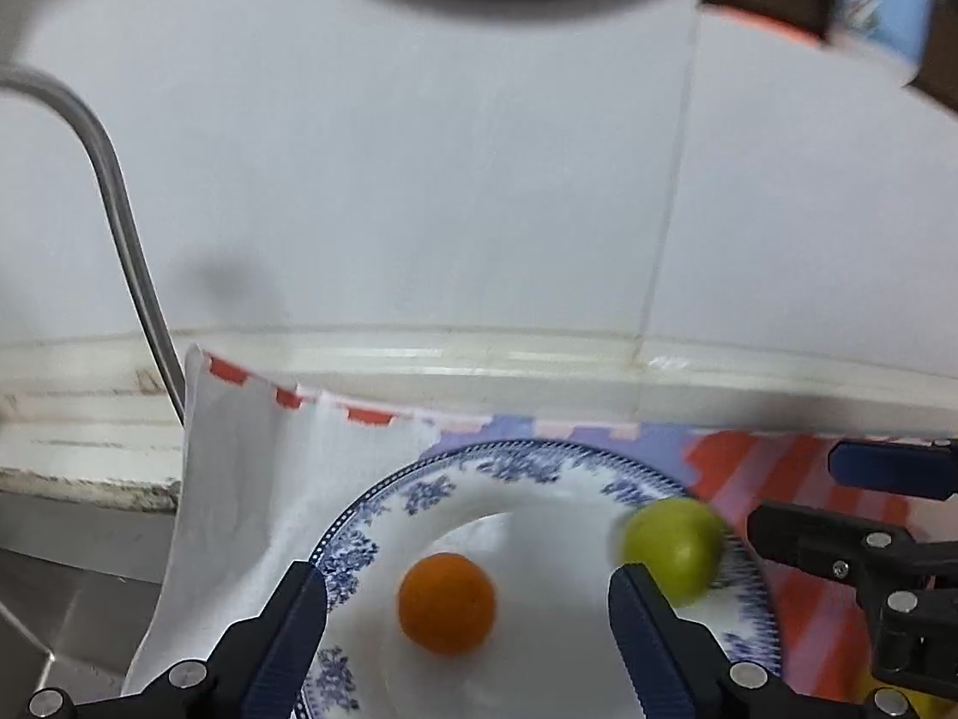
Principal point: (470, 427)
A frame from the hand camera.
Report x, y, z in inches for the faucet, relative to the camera, with axes x forward, y left, z up.
=> [4.9, 4.8, 3.8]
